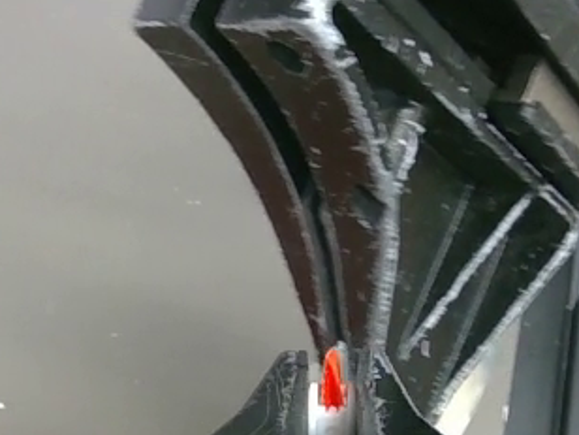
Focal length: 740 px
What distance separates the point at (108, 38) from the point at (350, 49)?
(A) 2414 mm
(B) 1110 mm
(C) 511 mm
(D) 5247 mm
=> C
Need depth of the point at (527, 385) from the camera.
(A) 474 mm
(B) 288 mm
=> A
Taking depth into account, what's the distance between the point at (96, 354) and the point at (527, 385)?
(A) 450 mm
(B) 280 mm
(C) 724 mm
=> B
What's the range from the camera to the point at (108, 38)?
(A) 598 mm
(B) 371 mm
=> A
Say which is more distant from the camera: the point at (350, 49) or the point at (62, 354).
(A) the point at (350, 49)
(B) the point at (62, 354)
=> B
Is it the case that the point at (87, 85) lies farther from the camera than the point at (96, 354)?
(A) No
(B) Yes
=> B
